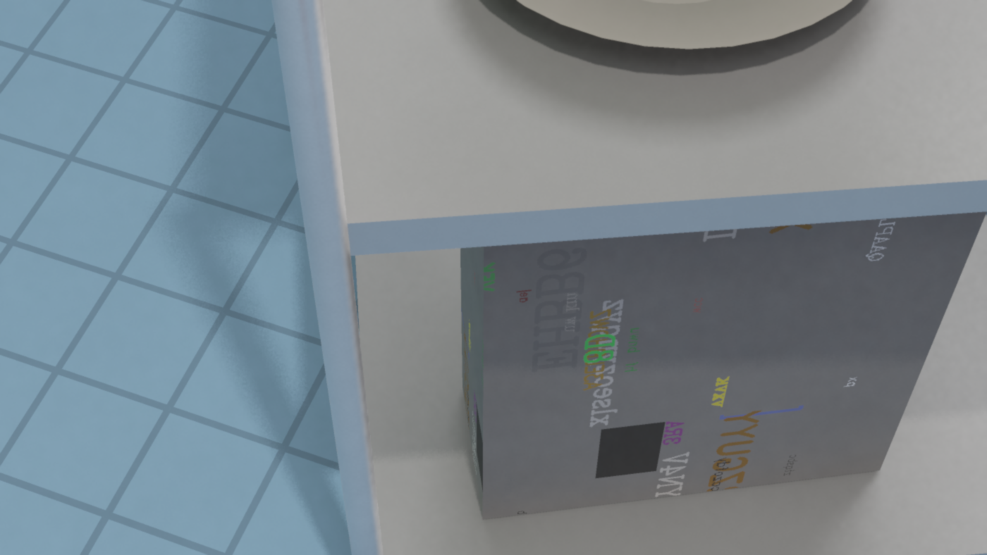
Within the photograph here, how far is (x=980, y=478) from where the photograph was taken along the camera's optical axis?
677mm

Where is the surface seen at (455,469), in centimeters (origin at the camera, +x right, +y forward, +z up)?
(-1.6, 67.8, -8.1)

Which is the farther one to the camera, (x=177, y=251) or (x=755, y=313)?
(x=177, y=251)

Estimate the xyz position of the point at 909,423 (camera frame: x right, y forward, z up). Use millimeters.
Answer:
(179, 692, -63)

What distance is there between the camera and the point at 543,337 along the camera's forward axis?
1.834 ft

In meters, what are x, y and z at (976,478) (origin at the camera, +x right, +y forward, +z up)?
(0.203, 0.677, -0.085)

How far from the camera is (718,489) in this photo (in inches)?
26.44

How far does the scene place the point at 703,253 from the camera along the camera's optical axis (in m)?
0.53

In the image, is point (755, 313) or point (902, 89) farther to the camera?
point (755, 313)

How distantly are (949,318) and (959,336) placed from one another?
0.033 ft

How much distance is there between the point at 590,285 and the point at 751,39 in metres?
0.11

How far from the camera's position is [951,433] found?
0.69 meters

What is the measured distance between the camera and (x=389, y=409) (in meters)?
0.69

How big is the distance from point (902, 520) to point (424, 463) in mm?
200

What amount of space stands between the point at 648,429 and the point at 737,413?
35 mm

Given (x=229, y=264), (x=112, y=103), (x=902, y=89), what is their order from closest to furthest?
(x=902, y=89)
(x=229, y=264)
(x=112, y=103)

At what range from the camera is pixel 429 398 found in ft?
2.29

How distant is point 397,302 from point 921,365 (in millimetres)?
237

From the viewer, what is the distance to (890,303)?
57.3 centimetres

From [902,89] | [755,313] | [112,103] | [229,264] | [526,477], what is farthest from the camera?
[112,103]

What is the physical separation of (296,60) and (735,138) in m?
0.14

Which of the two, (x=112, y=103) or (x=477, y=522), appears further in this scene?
(x=112, y=103)

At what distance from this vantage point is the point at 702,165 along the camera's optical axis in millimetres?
455
